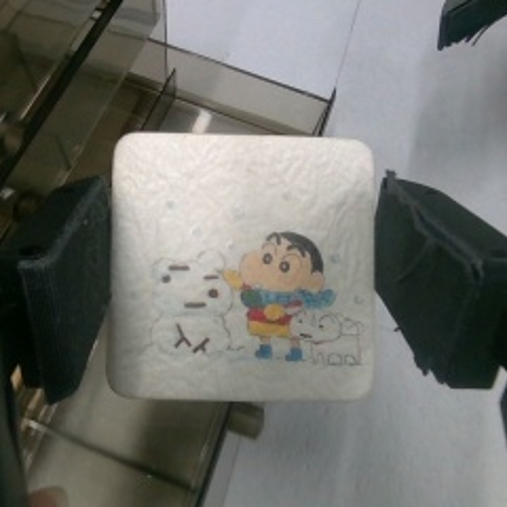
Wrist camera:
Does the white square tissue packet at (237,199) measure less than 0.1 m from side to side? yep
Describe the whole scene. Two black gripper jaws are on either side of a white, rounded square printed with a cartoon boy, a white dog and a snowman. Behind it on the left are see-through, brownish panels that look like part of a container or shelf. A pale grey surface fills the right side.
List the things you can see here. A white square with a cartoon print, black gripper jaws, see-through brownish panels and a pale grey surface.
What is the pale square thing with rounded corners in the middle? A flat white piece with a cartoon printed on it
